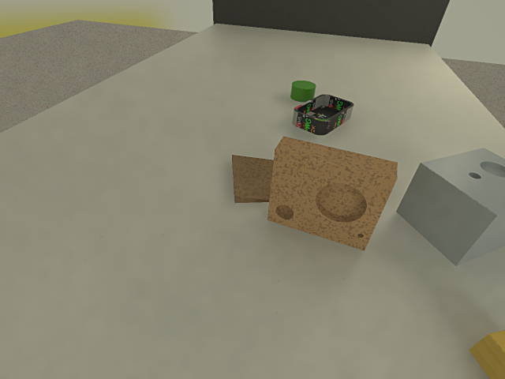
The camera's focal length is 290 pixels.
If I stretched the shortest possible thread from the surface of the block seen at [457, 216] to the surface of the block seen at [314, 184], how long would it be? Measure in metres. Approx. 0.053m
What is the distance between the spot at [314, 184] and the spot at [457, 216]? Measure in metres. Approx. 0.133m
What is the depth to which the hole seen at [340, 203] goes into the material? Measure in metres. Approx. 0.009m
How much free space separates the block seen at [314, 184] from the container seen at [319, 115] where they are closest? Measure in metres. Approx. 0.184m
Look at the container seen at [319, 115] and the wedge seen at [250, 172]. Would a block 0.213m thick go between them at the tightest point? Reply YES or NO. NO
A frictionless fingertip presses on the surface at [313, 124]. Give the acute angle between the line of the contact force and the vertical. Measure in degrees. Approx. 90 deg
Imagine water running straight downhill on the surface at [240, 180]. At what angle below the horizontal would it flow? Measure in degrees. Approx. 9 deg
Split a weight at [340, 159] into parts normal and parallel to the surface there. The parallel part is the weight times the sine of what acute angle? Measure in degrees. Approx. 0 deg
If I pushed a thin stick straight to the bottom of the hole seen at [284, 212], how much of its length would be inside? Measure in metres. Approx. 0.009m
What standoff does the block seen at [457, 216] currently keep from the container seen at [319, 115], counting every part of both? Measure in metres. Approx. 0.178m
